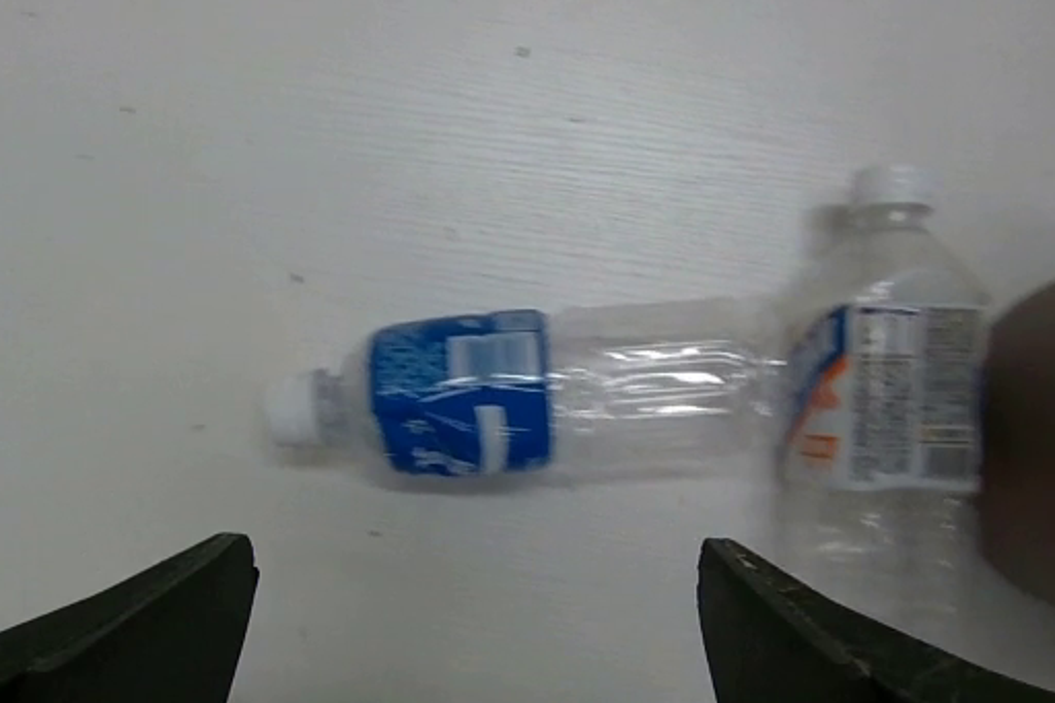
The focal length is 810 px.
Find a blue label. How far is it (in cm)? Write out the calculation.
Pixel: (458, 384)
Opposite edges: (370, 403), (547, 388)
Size in pixels = √((547 - 370)² + (403 - 388)²) = 178 px
True size ≈ 6.8 cm
Distance from the camera = focal length × true size / size in pixels = 810 × 6.8 / 178 = 30.9 cm
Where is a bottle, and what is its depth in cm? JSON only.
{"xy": [878, 458], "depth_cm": 30.6}
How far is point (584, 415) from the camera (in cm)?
36.8
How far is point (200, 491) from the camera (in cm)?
37.1
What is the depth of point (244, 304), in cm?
36.5
